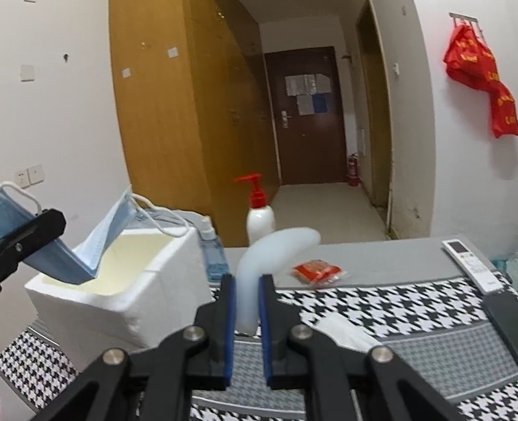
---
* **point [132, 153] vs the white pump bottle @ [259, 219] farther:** point [132, 153]
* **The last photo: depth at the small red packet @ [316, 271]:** 441mm
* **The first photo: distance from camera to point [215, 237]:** 474mm
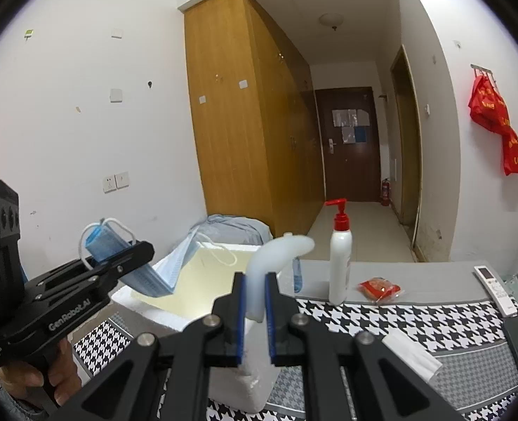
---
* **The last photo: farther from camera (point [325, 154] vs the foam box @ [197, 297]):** point [325, 154]
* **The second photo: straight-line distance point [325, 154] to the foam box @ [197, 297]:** 3695mm
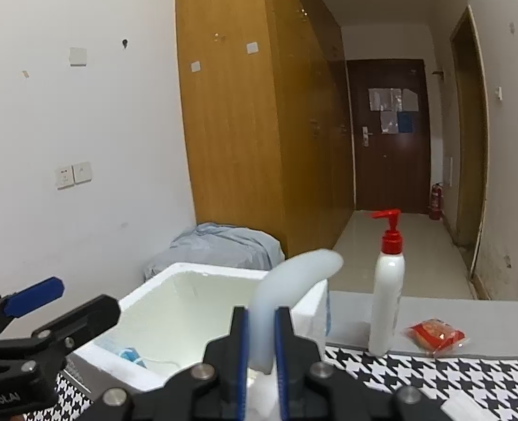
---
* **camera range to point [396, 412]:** 55mm
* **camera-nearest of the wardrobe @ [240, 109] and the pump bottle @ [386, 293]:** the pump bottle
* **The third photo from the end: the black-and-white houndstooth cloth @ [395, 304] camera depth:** 352mm
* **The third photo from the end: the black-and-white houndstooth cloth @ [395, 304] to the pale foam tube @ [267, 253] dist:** 326mm
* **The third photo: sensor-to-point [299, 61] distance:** 1659mm
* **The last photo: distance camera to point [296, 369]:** 76mm
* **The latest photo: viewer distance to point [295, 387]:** 70mm
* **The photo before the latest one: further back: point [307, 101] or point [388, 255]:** point [307, 101]
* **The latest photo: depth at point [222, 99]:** 1460mm
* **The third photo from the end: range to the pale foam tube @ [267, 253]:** 137mm
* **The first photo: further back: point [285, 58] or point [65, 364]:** point [285, 58]
